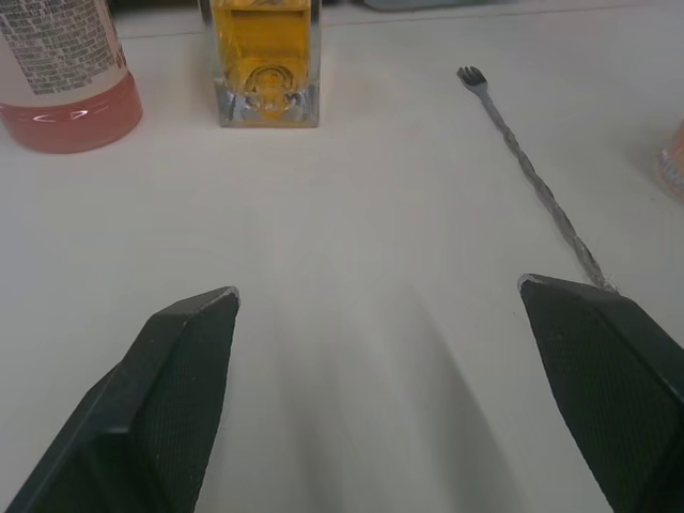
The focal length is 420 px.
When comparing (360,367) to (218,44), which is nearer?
(360,367)

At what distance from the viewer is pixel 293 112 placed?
22.2cm

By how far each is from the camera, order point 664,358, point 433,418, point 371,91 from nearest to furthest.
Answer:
point 664,358 → point 433,418 → point 371,91

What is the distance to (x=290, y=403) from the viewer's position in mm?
132

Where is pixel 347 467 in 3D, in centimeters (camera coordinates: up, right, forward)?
(-6.0, 0.2, 12.1)

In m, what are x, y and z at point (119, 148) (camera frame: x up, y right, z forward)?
(0.058, -0.116, 0.219)

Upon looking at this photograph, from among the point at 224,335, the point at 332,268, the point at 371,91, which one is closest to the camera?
the point at 224,335

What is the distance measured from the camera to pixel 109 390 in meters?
0.061

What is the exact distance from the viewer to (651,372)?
0.197ft

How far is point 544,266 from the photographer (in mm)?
173

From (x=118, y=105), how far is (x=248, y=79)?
0.208 feet

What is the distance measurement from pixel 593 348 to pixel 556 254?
11.6 cm

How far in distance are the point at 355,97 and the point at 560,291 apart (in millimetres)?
209

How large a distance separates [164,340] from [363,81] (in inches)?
9.67

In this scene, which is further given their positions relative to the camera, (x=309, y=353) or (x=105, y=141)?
(x=105, y=141)

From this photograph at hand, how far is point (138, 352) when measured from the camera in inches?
2.66

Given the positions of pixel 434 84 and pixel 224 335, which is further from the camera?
pixel 434 84

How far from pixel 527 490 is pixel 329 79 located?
248 millimetres

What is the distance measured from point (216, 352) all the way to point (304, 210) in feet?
0.373

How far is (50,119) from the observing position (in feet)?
0.628

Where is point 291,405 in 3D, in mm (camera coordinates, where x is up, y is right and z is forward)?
(-46, -16, 132)

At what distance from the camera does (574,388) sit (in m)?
0.079

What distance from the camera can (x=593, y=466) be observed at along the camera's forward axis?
0.074m
